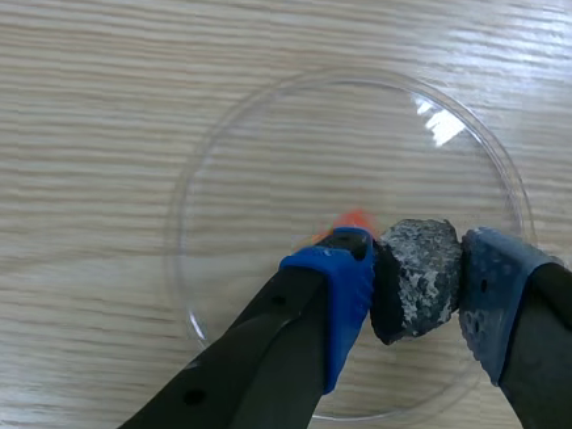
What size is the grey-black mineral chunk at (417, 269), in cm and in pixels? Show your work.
True size: about 3.2 cm
Opposite edges: (413, 336), (420, 221)
Apparent size = sqrt((420 - 413)^2 + (336 - 221)^2) = 115 px
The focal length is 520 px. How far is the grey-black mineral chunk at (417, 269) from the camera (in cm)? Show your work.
Distance from the camera = focal length * true size / apparent size = 520 * 3.2 / 115 = 14.5 cm
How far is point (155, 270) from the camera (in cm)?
14.0
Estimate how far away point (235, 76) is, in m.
0.139
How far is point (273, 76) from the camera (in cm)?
14.0
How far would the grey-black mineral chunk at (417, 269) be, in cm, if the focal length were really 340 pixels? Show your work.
Distance from the camera = focal length * true size / apparent size = 340 * 3.2 / 115 = 9.5 cm
